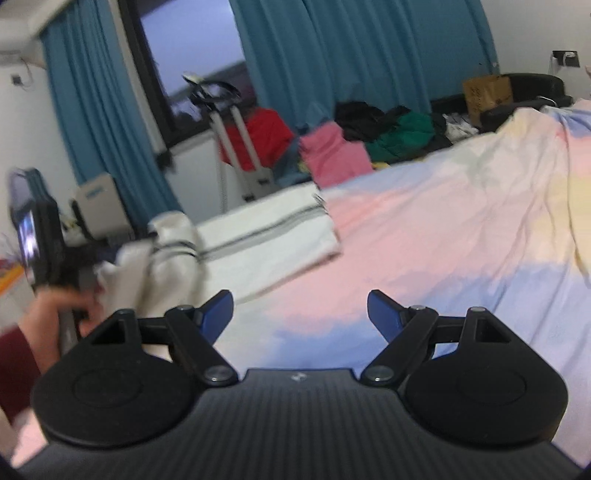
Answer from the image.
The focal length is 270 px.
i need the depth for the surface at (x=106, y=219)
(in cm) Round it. 121 centimeters
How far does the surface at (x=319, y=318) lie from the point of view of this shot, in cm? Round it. 29 centimeters
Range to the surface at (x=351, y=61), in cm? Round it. 139 centimeters
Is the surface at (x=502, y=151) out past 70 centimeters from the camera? No
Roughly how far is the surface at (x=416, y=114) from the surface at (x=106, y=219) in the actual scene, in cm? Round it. 165 centimeters
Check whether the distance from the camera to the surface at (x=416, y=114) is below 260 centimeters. Yes
